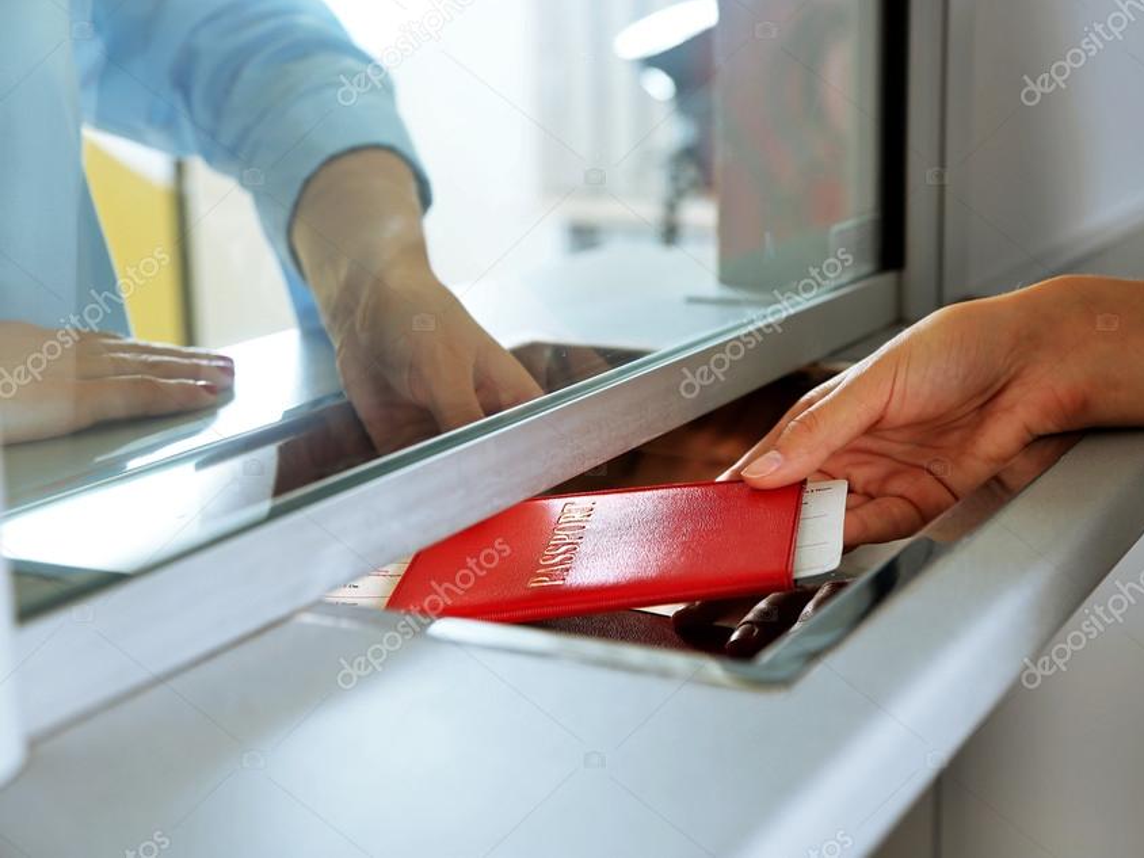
<question>The red passport length?</question>
<answer>12.5 cm</answer>
<question>Give the depth of the red passport relative to the camera.</question>
<answer>61.0 cm</answer>
